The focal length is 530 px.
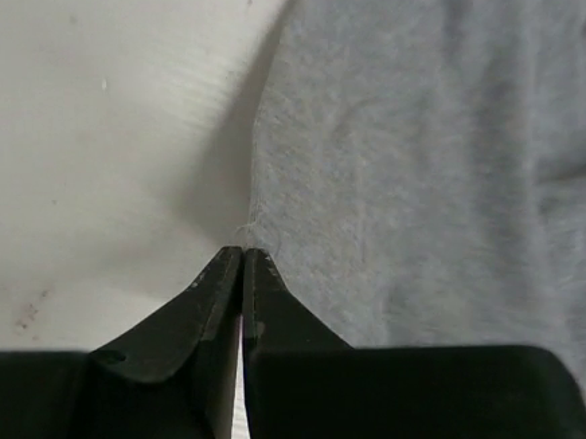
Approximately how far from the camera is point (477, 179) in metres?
0.26

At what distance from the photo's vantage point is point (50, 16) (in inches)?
6.93

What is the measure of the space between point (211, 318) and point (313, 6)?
0.528ft

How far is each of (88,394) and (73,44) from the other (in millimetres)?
177

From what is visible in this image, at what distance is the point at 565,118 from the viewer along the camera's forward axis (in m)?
0.28

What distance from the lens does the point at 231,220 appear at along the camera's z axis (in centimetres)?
21.1

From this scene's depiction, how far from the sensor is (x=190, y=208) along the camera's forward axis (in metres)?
0.20

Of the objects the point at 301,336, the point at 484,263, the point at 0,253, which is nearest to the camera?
the point at 301,336

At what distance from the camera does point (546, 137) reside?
0.27 meters

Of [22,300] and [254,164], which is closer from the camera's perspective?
[22,300]

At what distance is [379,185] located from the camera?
237mm

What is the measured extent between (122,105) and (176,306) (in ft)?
0.38

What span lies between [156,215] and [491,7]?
0.18m

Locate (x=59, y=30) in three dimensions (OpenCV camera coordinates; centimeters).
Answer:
(-8.3, -6.7, 17.8)

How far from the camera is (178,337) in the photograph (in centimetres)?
8.3

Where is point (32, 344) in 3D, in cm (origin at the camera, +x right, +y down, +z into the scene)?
(-9.5, 4.6, 18.6)

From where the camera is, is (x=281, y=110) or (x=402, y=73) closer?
(x=281, y=110)

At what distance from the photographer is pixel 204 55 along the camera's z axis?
0.653 ft

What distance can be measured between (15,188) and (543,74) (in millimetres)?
249

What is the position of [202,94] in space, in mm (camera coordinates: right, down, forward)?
(-35, -49, 200)

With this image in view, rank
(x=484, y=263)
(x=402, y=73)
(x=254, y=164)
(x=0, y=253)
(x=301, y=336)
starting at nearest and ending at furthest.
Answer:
(x=301, y=336), (x=0, y=253), (x=254, y=164), (x=402, y=73), (x=484, y=263)

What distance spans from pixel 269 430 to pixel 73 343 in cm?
18.3

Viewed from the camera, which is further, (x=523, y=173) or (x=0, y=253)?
(x=523, y=173)
